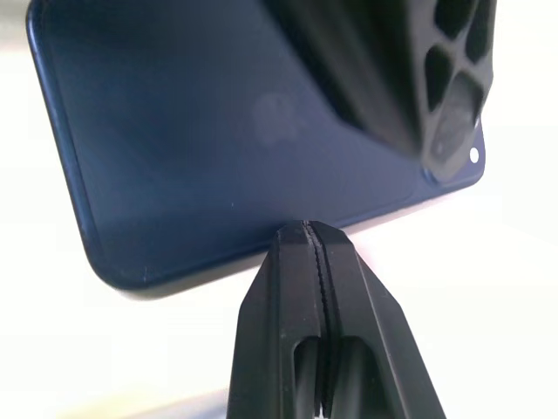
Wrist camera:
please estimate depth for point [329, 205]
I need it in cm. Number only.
10.8
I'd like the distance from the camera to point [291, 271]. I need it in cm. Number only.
6.9
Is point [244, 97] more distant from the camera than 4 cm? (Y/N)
Y
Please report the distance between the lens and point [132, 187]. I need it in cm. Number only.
8.5
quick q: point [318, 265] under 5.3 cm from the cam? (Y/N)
N
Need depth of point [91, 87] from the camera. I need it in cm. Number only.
8.5
